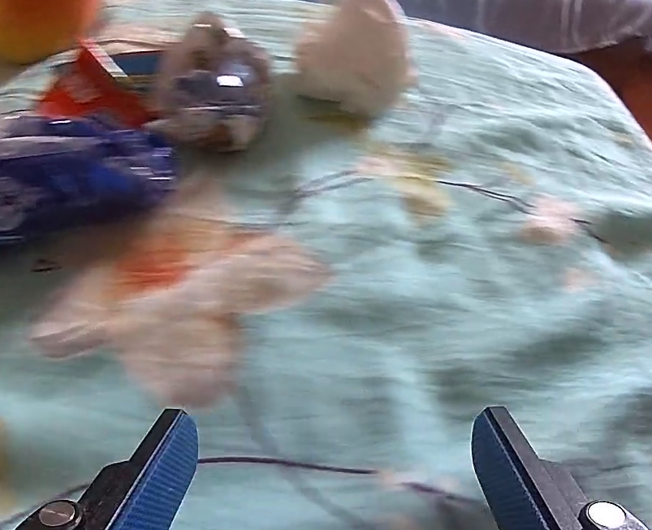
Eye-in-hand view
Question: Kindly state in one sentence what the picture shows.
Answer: The picture shows a gripper positioned over a floral, blue-green cloth on which a few packets and other small items are lying.

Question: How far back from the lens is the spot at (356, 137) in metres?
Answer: 0.245

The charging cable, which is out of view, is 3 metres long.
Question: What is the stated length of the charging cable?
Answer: 3 metres

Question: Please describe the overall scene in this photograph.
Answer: A pale teal cloth with a floral pattern covers most of the view, and several small items, including shiny packaging and a rounded orange object, lie towards the upper left. A pale, lumpy object sits near the top centre. Two gripper fingers with ribbed blue pads extend into the frame from the bottom.

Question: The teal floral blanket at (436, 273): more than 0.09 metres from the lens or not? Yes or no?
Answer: yes

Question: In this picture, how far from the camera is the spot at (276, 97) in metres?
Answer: 0.261

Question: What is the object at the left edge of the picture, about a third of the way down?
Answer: A shiny blue packet

